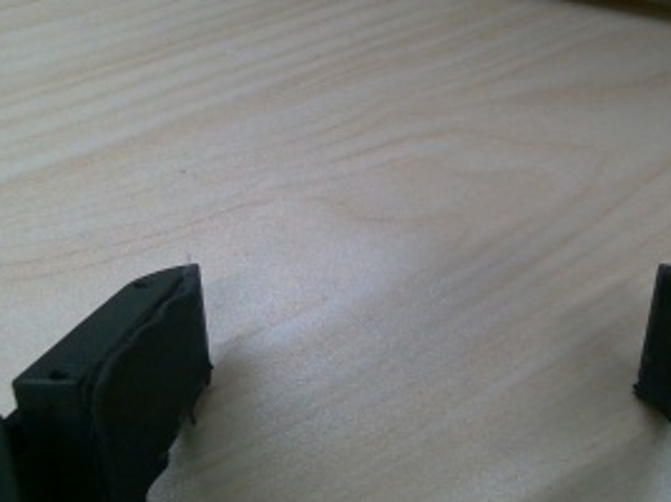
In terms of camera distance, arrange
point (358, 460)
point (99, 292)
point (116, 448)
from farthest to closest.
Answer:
point (99, 292) > point (358, 460) > point (116, 448)

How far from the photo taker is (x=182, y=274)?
0.283 feet

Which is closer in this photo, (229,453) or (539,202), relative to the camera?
(229,453)

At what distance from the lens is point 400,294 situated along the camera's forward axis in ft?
0.361

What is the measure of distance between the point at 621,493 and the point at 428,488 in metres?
0.033

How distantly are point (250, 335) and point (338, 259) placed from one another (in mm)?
24

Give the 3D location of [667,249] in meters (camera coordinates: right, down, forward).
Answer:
(0.070, 0.000, 0.110)

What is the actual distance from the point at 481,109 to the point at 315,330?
0.069 meters

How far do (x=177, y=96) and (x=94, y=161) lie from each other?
0.026 meters

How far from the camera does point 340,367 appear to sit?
0.104m

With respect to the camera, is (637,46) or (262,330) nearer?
(262,330)

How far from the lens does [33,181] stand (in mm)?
131

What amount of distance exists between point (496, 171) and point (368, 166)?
29mm

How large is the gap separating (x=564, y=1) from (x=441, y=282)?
9.6cm

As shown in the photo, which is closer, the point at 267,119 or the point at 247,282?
the point at 247,282

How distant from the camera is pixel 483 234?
115mm

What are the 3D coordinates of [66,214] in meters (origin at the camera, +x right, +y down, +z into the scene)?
(-0.059, -0.008, 0.126)

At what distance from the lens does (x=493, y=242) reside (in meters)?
0.114

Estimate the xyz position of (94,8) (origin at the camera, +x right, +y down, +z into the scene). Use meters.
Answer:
(-0.068, -0.068, 0.161)

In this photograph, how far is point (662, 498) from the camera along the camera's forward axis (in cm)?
8.7

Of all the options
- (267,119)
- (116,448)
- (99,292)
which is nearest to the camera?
(116,448)

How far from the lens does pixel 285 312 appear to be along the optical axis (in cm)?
11.0

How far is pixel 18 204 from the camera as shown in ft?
0.420
